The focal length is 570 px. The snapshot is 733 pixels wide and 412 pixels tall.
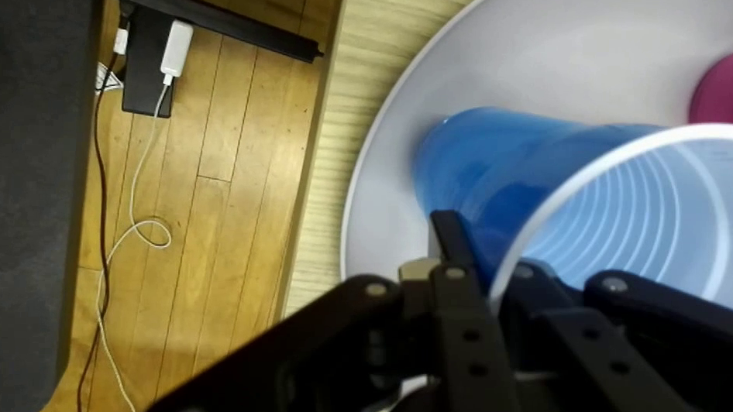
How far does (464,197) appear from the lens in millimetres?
169

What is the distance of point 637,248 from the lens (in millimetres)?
197

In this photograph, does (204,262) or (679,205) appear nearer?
(679,205)

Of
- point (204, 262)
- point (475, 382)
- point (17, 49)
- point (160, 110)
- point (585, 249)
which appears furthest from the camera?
point (204, 262)

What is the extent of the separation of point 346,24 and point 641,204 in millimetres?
131

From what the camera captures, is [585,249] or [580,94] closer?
[585,249]

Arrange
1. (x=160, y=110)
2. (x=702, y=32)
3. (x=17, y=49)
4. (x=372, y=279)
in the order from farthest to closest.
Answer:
(x=160, y=110) → (x=702, y=32) → (x=17, y=49) → (x=372, y=279)

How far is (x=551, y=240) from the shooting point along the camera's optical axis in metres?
0.220

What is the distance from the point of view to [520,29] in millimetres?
240

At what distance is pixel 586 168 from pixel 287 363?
7.4 centimetres

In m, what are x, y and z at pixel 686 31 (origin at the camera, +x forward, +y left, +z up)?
(0.253, -0.141, 0.077)

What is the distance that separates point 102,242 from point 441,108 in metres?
0.867

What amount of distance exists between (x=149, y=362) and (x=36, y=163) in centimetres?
94.1

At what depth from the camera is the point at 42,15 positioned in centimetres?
17.1

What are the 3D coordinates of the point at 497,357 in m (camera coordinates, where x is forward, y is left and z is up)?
(0.093, -0.021, -0.025)

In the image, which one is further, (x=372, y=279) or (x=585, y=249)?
(x=585, y=249)

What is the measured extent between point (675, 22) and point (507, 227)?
179 millimetres

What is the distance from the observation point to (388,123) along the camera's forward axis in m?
0.243

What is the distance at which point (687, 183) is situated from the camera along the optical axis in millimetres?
177

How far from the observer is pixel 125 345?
1.014 meters

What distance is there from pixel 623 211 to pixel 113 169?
0.889 meters

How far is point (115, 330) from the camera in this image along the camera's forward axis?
1006 mm

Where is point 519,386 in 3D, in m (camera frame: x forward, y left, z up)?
(0.096, -0.025, -0.030)
